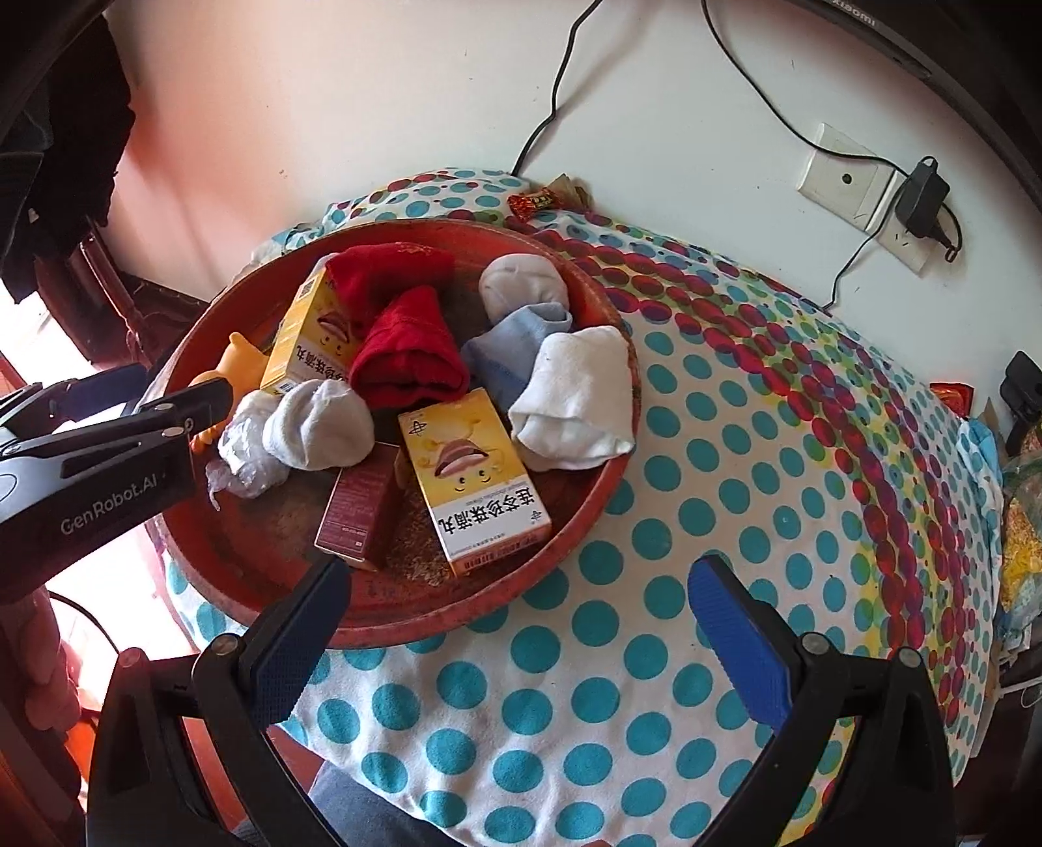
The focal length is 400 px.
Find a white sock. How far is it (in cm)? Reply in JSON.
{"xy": [573, 416], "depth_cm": 17.2}
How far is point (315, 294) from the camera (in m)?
0.207
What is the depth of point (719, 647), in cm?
8.3
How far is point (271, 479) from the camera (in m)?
0.192
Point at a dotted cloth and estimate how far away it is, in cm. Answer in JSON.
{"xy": [580, 713], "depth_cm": 16.2}
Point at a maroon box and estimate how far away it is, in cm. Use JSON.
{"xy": [356, 530], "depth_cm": 17.4}
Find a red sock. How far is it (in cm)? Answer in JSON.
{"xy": [407, 363], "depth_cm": 19.3}
